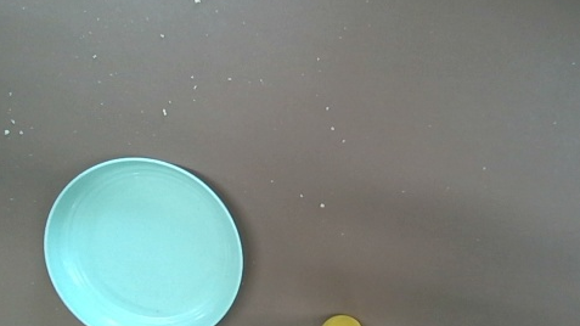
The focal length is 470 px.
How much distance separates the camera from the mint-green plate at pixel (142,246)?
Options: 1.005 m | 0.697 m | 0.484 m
0.484 m
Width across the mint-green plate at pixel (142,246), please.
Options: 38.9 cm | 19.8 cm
19.8 cm
